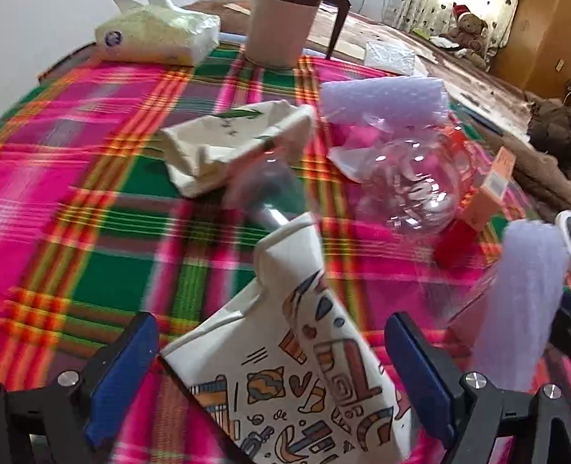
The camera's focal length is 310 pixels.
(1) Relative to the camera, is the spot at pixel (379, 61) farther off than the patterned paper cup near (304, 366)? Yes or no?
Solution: Yes.
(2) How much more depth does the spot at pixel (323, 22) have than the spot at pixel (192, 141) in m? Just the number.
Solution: 0.789
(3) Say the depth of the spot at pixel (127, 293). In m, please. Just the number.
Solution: 0.121
